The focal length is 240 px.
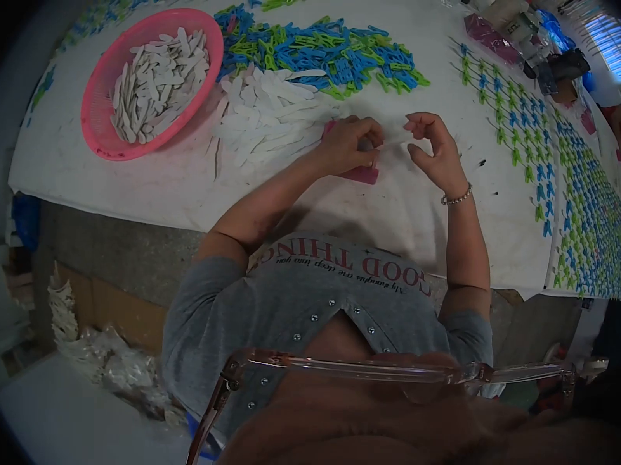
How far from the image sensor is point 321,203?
0.431 metres

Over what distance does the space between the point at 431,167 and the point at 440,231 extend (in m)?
0.201

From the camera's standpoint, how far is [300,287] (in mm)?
242

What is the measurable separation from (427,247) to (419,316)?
240 millimetres

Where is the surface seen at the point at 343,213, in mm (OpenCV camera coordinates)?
(61, -35, 434)

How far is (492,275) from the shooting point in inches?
18.15

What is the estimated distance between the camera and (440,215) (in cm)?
44.3

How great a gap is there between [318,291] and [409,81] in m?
0.476

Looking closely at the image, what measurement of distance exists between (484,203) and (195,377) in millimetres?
613

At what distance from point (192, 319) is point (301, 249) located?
14.6 cm

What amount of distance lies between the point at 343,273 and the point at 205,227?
1.000 feet

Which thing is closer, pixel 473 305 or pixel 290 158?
pixel 473 305

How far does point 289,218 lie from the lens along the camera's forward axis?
0.429 meters

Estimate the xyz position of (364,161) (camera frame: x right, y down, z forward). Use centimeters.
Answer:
(8.4, -11.2, 35.9)

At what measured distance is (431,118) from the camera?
0.275m

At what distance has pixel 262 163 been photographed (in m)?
0.420

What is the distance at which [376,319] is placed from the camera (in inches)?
8.92

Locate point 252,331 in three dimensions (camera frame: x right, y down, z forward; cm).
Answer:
(-5.4, 9.0, 20.0)

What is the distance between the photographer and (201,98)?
1.085 feet
